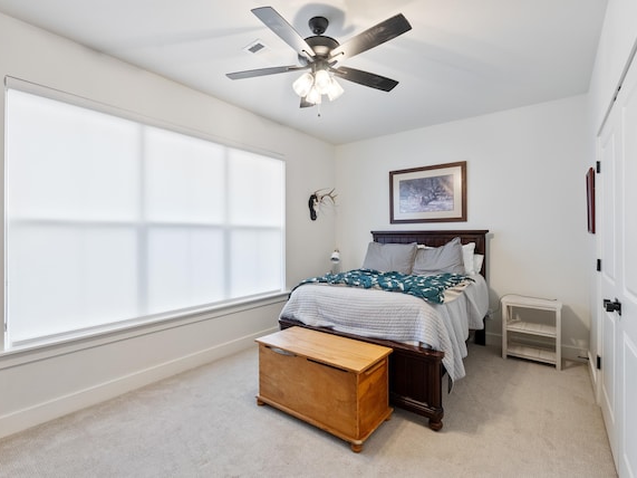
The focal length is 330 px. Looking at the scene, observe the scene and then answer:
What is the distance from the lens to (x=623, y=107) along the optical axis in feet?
5.27

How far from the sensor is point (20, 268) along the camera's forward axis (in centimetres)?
209

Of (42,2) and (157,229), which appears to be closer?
(42,2)

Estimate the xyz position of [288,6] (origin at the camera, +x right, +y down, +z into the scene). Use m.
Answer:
(-0.18, -1.39, 1.99)

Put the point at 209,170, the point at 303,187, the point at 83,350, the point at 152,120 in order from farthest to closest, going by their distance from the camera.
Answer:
1. the point at 303,187
2. the point at 209,170
3. the point at 152,120
4. the point at 83,350

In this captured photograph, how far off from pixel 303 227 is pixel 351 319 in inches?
82.5

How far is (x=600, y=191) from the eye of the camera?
2300 millimetres

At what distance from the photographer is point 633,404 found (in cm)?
140

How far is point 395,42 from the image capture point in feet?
7.79

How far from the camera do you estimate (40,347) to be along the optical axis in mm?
2117

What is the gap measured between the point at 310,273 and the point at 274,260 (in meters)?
0.68

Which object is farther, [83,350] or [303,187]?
[303,187]

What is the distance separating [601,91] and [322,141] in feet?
10.2

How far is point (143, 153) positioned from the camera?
2.75m

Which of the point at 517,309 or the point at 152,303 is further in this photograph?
the point at 517,309

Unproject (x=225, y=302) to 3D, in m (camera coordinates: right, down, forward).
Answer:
(-0.96, 0.65, 3.41)

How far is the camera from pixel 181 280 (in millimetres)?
3030

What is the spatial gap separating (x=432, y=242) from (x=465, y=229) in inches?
15.9

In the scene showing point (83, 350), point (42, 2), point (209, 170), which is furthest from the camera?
point (209, 170)

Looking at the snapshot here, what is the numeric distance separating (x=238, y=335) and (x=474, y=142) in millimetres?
3427

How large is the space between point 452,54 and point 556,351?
2730mm

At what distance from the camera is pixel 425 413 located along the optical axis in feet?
7.05

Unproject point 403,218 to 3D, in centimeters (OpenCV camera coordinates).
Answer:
(111, -27, 443)
